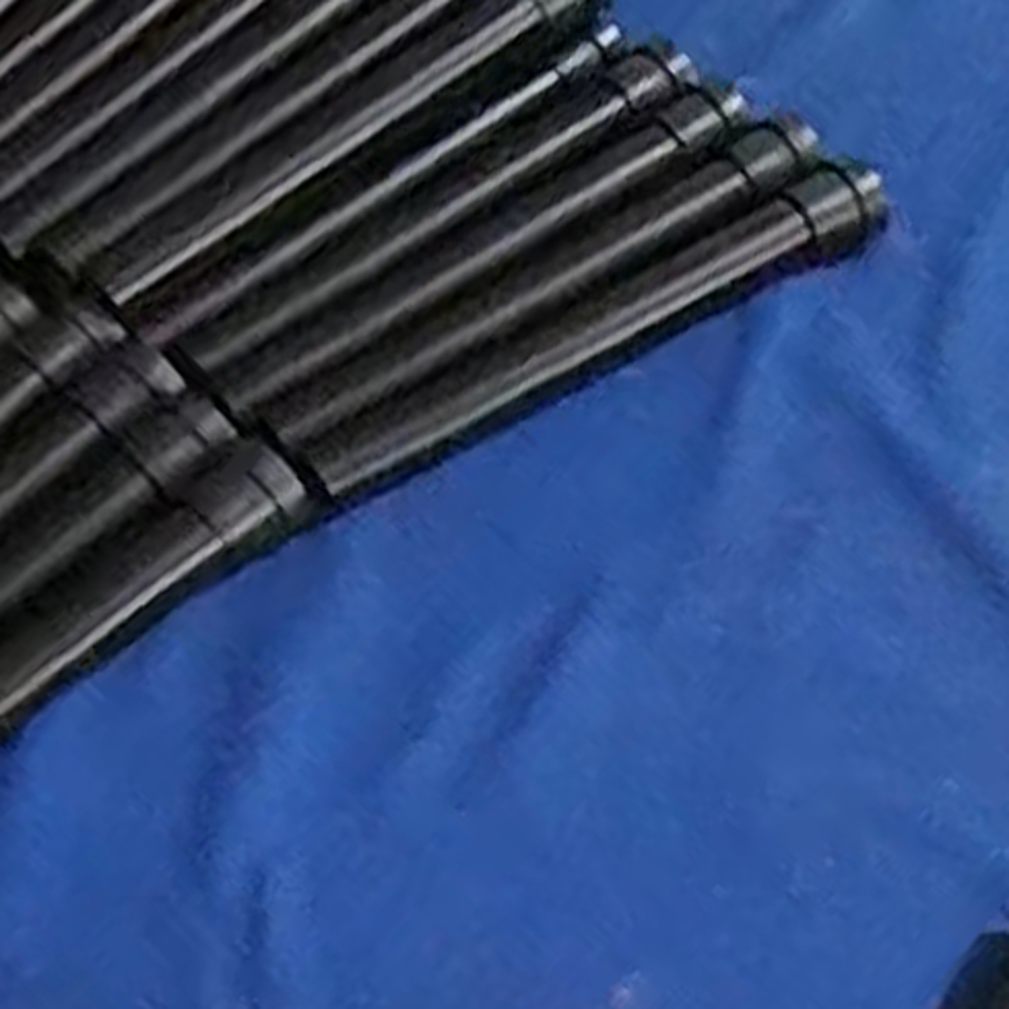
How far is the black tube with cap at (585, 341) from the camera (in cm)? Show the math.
Edges: (319, 487), (880, 180)
True size ≈ 24.3 cm
Apparent size = √((880 - 319)² + (487 - 180)²) = 640 px
Focal length ≈ 1590 px
Distance from the camera = focal length × true size / apparent size = 1590 × 24.3 / 640 = 60.4 cm
